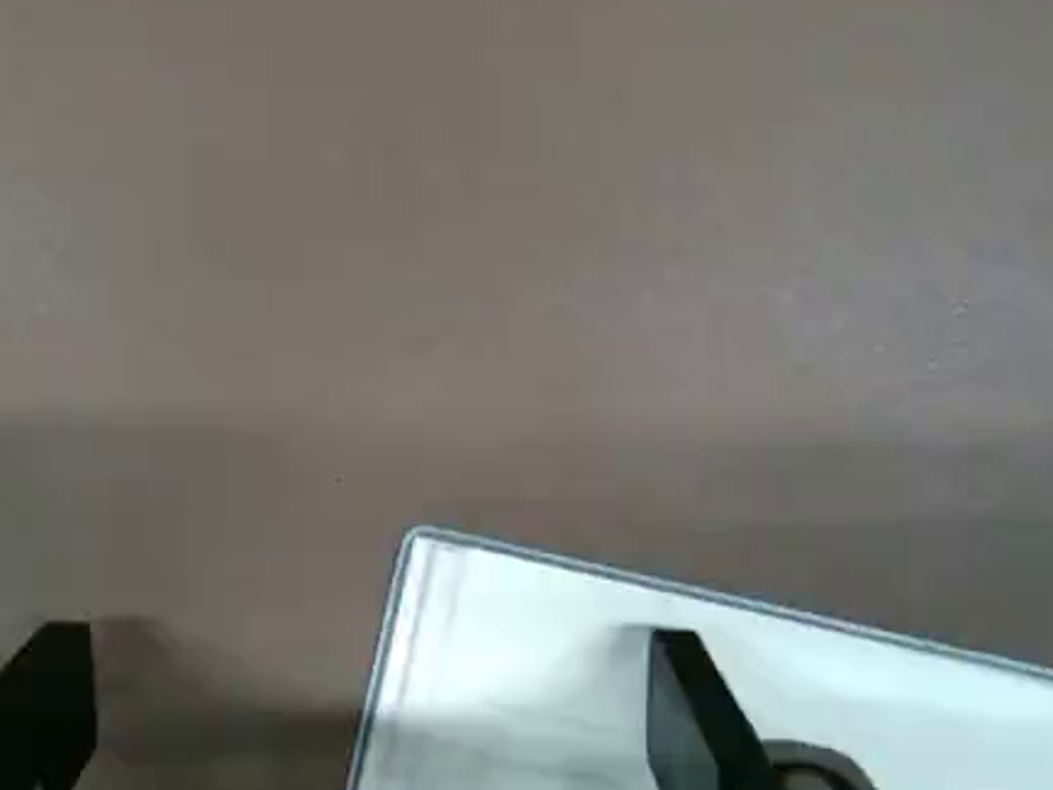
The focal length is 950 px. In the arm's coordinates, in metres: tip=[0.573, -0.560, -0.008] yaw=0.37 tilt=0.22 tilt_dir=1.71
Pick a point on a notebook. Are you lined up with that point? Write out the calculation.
Notebook: at (500, 788)
Going straight down, the gripper lands at: (376, 639)
Error right in the picture ≈ 0.020 m
Error up in the picture ≈ -0.021 m
Picture right, in the arm's axes = (cos(yaw), sin(yaw)) = (cos(0.37), sin(0.37)) = (0.932, 0.362)
Picture up, in the arm's axes = (-sin(yaw), cos(yaw)) = (-0.362, 0.932)
Move = error right × picture right + error up × picture up = 0.020 × (0.932, 0.362) + (-0.021) × (-0.362, 0.932) = (0.026, -0.012) m
New position = tip + move = (0.573, -0.560) + (0.026, -0.012) = (0.599, -0.572) m
Distance to move = √(0.026² + (-0.012)²) = 0.029 m
Lined up (within 0.02 m)? 0.029 ≥ 0.02, so no
